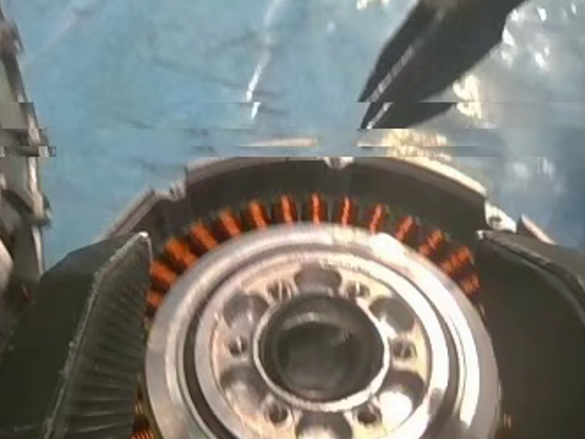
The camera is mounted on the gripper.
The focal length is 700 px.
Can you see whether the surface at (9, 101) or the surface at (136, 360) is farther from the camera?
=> The surface at (9, 101).
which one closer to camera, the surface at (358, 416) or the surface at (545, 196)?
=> The surface at (358, 416).
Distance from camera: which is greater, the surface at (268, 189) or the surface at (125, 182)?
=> The surface at (125, 182).
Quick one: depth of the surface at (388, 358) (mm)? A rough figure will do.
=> About 118 millimeters.
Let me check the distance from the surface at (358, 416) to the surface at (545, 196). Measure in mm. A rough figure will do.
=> About 102 millimeters.
